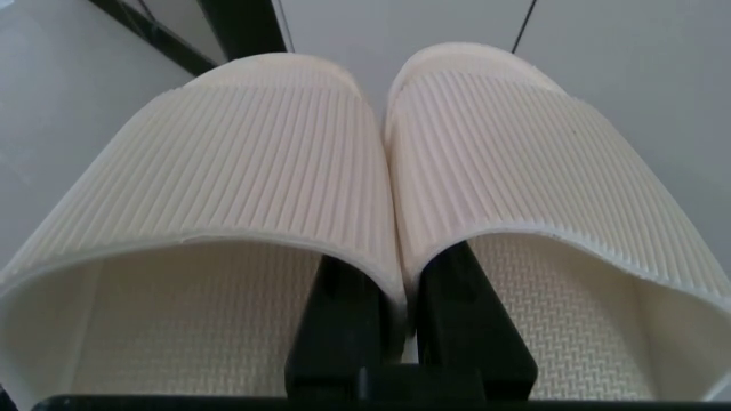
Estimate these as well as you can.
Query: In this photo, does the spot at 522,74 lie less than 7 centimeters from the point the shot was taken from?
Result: no
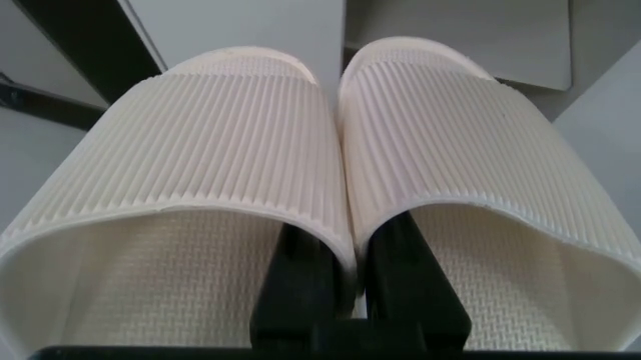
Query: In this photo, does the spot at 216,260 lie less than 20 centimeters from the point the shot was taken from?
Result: yes
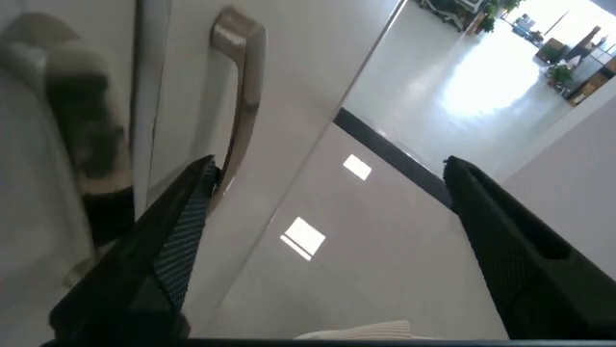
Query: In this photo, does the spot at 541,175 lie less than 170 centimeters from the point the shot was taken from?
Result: yes
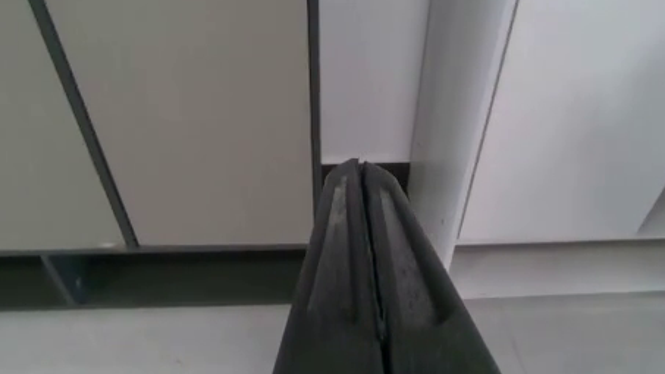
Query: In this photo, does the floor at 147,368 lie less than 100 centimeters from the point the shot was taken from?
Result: yes
